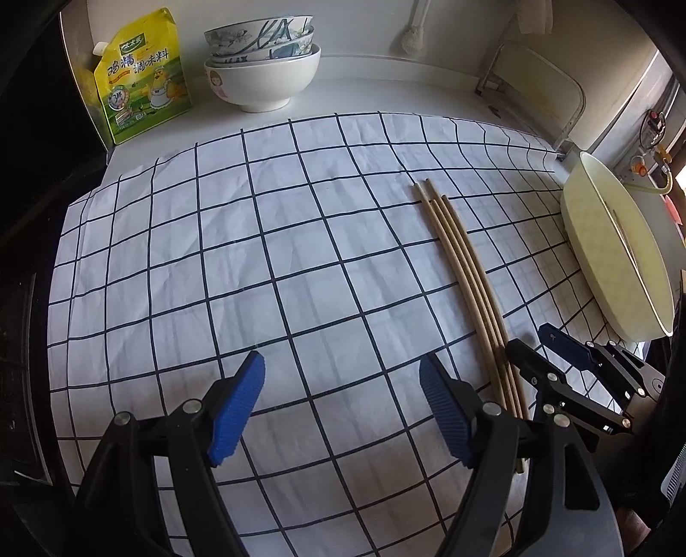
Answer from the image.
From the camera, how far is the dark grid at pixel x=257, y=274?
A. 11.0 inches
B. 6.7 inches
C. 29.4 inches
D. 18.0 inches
B
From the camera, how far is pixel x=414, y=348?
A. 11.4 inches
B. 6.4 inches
B
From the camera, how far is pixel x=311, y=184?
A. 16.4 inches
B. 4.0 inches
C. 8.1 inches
C
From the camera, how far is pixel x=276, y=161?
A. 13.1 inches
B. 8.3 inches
B
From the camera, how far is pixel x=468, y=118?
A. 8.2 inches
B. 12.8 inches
B
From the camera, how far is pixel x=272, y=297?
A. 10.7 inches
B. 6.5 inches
B
